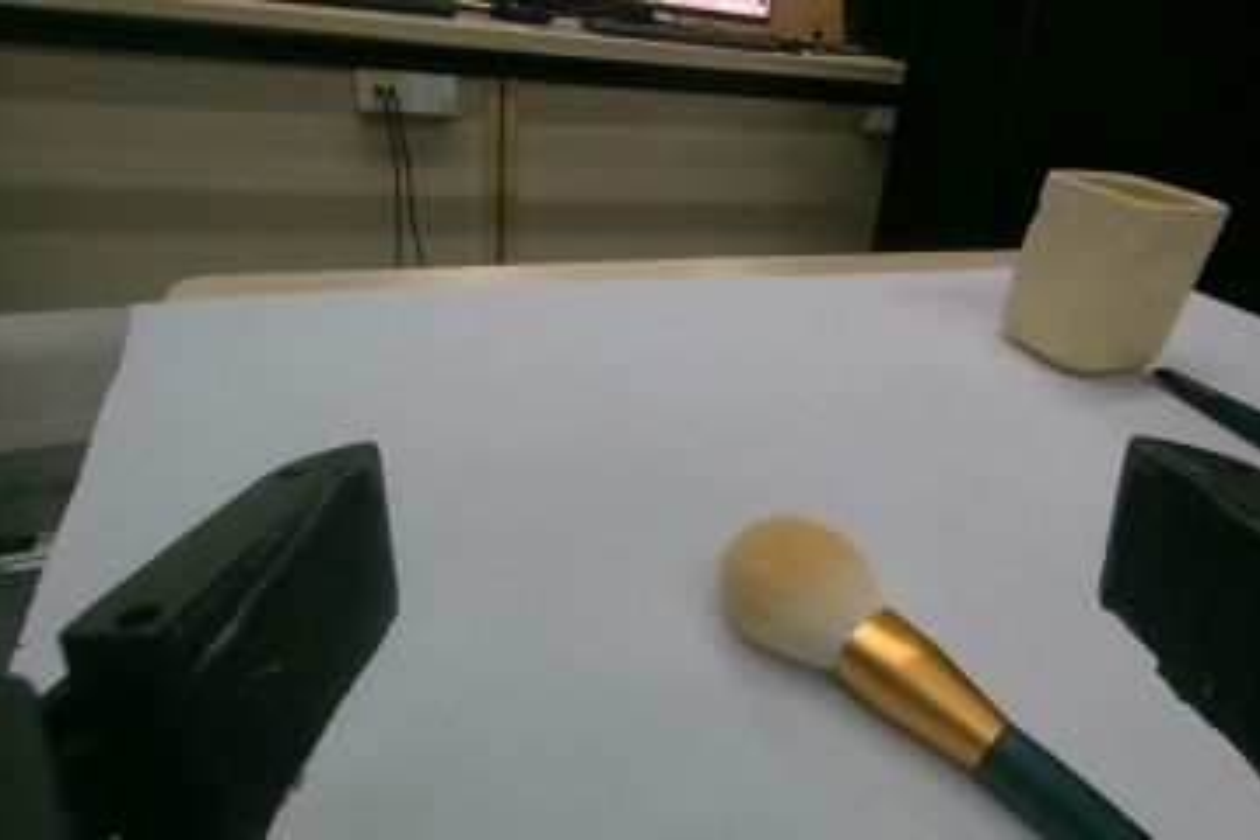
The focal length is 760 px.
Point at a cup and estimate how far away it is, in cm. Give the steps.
Pixel: (1121, 232)
Endpoints: (1023, 243), (1184, 301)
Size in the image = sqrt((1184 - 1023)^2 + (301 - 243)^2) = 171 px
Real size ≈ 9.9 cm
Depth = focal length * real size / size in the image = 760 * 9.9 / 171 = 44.0 cm
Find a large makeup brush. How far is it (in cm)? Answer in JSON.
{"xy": [803, 600], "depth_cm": 23.2}
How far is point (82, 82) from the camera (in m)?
1.164
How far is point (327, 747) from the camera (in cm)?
20.1
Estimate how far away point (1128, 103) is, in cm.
112.4
